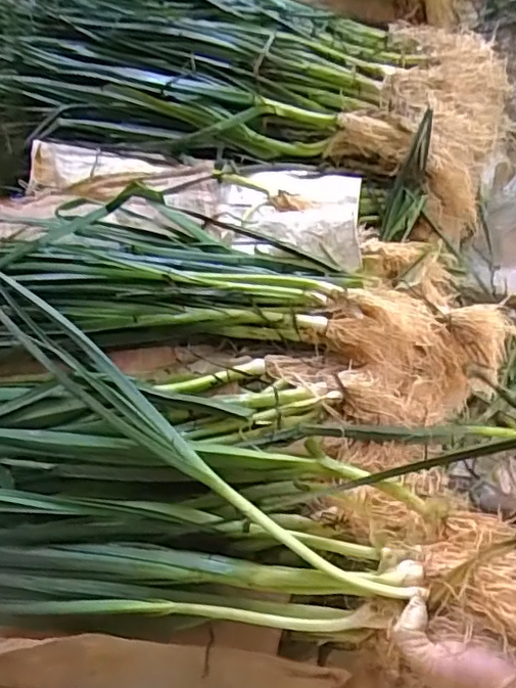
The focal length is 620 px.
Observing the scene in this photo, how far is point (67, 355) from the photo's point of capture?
25.73 inches

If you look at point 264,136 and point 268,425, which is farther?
point 264,136

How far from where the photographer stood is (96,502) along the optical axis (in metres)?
0.601

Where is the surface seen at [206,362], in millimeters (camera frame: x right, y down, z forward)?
(-54, 20, 649)

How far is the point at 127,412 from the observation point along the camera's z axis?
1.972 feet

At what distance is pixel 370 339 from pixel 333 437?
107mm

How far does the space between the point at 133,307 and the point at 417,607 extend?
40.1 cm

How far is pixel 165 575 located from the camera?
1.802ft

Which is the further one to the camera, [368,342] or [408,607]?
[368,342]

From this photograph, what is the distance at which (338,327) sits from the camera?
630 mm

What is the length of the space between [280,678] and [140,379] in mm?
321

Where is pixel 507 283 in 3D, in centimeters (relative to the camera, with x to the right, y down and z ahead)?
(53.7, -12.8, 135.6)

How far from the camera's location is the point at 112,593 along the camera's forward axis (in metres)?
0.566

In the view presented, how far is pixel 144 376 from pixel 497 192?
1.073 metres

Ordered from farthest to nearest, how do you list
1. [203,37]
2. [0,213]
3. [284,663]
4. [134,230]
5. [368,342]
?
[203,37]
[0,213]
[134,230]
[368,342]
[284,663]

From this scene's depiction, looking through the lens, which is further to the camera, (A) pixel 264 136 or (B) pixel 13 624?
(A) pixel 264 136

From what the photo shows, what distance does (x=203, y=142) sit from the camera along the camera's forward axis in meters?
0.923

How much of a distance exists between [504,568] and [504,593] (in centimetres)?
1.8

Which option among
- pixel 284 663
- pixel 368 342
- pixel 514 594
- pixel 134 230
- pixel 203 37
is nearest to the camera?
pixel 514 594

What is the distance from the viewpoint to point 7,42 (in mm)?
1044

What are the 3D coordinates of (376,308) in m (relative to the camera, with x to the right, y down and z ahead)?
(0.122, -0.036, 0.646)

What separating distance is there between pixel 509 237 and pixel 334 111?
2.203 ft

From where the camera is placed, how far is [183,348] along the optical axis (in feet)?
2.174
